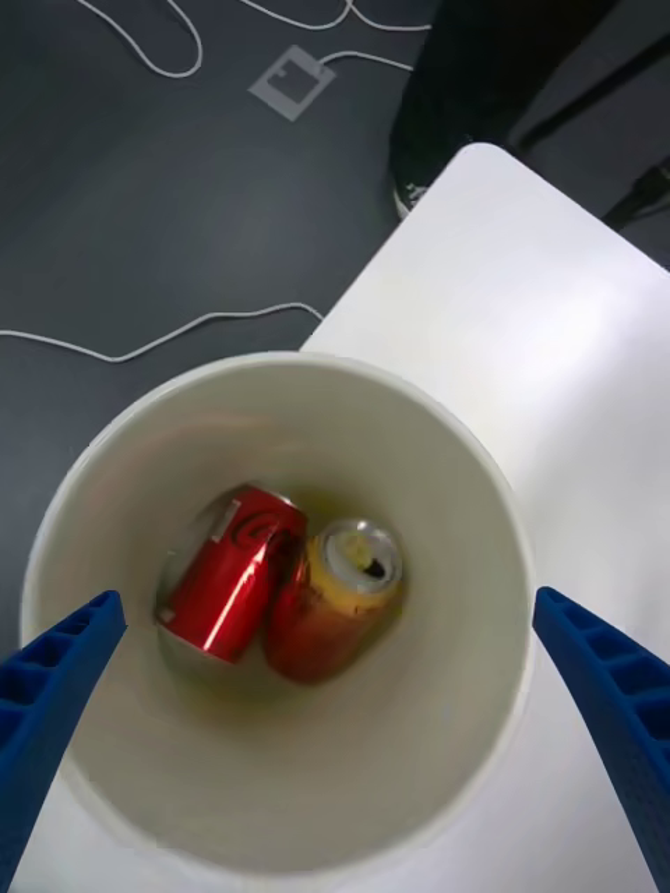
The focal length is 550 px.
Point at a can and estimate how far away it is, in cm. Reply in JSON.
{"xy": [341, 583], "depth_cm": 31.9}
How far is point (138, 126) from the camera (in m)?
1.429
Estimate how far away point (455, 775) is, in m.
0.225
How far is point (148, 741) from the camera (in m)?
0.249
